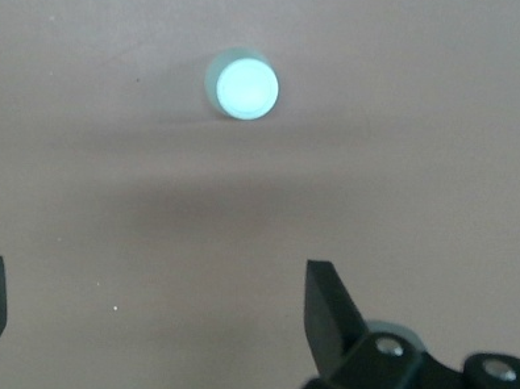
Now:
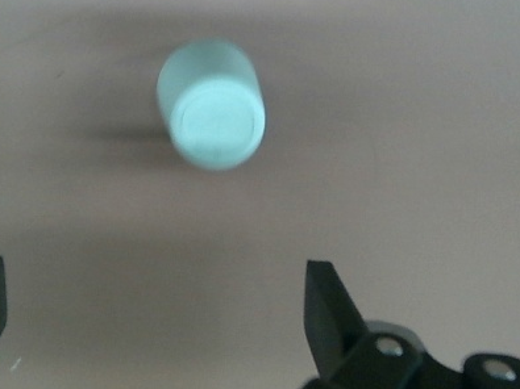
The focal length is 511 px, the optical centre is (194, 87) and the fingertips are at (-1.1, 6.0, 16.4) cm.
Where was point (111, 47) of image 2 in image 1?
[171, 58]
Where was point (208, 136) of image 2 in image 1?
[239, 95]
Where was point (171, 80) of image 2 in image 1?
[213, 71]
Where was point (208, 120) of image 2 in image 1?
[238, 85]
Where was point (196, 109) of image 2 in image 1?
[229, 79]
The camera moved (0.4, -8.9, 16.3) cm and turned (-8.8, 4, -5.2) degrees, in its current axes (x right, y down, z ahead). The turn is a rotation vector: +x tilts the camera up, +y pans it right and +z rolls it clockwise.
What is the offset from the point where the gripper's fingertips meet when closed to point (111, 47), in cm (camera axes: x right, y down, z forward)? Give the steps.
Match in image 1: (171, 58)
Lens distortion: small
With the camera's turn undone = (171, 58) rotated by (8.8, -4, 5.2) degrees = (141, -26)
Shift in y = -26 - 47 = -73 px
Pixels from centre = -26 - 87 = -113 px
Depth = (focal length × move down - pixels from centre × move ahead) / shift = (511 × (-8.9) - (-113) × 16.3) / (-73) = (-4547.9 - (-1841.9)) / (-73) = -2706 / (-73) = 37.1 cm
Right of the camera = (x - centre x) × depth / focal length = (111 - 194) × 37.1 / 511 = -6.0 cm
Down from the camera = (y - centre y) × depth / focal length = (47 - 87) × 37.1 / 511 = -2.9 cm
From the fingertips = (right, down, depth) - fingertips = (-6.0, -2.9, 37.1) - (-1.1, 6.0, 16.4) = (-4.9, -8.9, 20.7) cm
Between the fingers? no
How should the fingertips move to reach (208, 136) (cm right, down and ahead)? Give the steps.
Match in image 1: (239, 95)
Lens distortion: small
With the camera's turn undone = (239, 95) rotated by (8.8, -4, 5.2) degrees = (206, 19)
Shift in y = 19 - 136 = -117 px
Pixels from centre = 19 - 87 = -68 px
Depth = (focal length × move down - pixels from centre × move ahead) / shift = (511 × (-8.9) - (-68) × 16.3) / (-117) = (-4547.9 - (-1108.4)) / (-117) = -3439.5 / (-117) = 29.4 cm
Right of the camera = (x - centre x) × depth / focal length = (208 - 194) × 29.4 / 511 = 0.8 cm
Down from the camera = (y - centre y) × depth / focal length = (136 - 87) × 29.4 / 511 = 2.8 cm
From the fingertips = (right, down, depth) - fingertips = (0.8, 2.8, 29.4) - (-1.1, 6.0, 16.4) = (1.9, -3.2, 13.0) cm
Between the fingers? no
